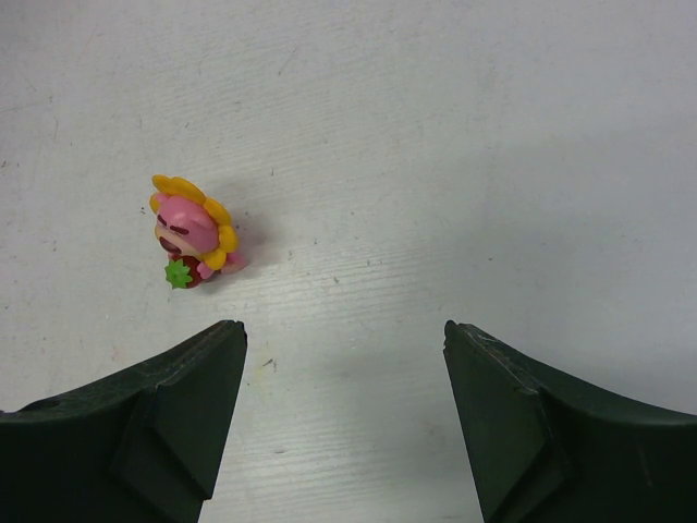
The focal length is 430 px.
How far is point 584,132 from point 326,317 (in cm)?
17.8

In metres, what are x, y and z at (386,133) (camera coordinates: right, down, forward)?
(0.024, -0.076, 0.258)

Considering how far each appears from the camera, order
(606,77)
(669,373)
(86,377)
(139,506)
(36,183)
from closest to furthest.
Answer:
(139,506) → (669,373) → (606,77) → (86,377) → (36,183)

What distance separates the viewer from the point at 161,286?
0.879 ft

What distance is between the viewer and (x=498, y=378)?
97mm

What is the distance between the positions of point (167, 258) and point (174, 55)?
145 mm

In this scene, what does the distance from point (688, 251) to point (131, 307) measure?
0.32 m

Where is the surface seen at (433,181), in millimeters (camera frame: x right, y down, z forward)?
(51, -45, 248)

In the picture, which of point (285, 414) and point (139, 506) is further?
point (285, 414)

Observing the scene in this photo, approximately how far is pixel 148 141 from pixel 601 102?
11.08 inches

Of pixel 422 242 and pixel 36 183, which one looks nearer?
pixel 422 242

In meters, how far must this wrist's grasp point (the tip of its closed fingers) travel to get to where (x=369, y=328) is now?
0.09

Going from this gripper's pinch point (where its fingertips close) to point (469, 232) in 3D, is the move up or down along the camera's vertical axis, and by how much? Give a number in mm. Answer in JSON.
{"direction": "up", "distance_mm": 34}

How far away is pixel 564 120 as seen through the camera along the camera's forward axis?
9.45 inches

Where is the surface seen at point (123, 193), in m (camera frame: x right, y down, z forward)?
(-0.149, -0.045, 0.285)

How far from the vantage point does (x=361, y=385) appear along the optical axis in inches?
9.29

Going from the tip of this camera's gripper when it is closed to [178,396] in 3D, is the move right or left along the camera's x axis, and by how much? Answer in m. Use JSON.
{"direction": "left", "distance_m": 0.034}

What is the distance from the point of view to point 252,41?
0.29 metres

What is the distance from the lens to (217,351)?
11.9 centimetres

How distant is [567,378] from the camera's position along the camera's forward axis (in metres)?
0.09

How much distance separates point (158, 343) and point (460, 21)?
0.27m

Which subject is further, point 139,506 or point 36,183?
point 36,183

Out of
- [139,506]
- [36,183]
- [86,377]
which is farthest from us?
[36,183]

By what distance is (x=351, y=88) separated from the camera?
26.7cm

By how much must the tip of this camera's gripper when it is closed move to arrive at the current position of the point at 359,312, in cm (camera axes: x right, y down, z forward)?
(1.1, 1.1, 9.4)

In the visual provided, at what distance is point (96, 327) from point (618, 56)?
35.4 cm

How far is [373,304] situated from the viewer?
24.2cm
